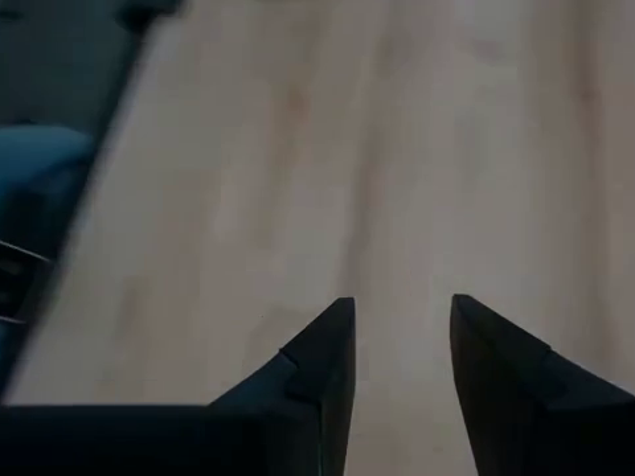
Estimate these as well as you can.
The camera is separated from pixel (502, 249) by 23 cm.
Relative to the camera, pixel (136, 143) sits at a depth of 33 cm.
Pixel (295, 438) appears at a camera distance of 5 cm.
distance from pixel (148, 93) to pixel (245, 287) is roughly 19 cm
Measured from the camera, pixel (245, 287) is 26 cm away.
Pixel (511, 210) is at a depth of 23 cm.
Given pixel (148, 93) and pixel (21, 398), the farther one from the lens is pixel (148, 93).
